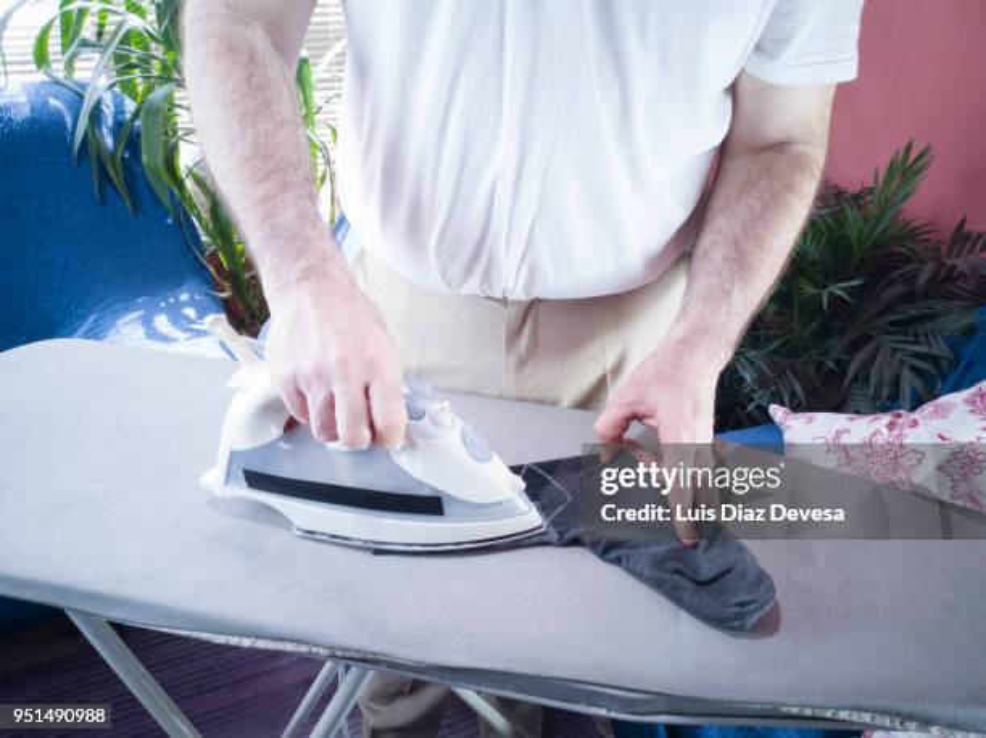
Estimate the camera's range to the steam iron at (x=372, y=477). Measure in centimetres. It's roughly 91.7 cm from the lens.
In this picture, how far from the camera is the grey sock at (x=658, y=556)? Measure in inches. I'd estimate 34.5 in.
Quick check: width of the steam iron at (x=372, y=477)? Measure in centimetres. About 13.8 cm, judging by the image.
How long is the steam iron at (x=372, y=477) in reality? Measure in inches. It comes to about 10.7 in.
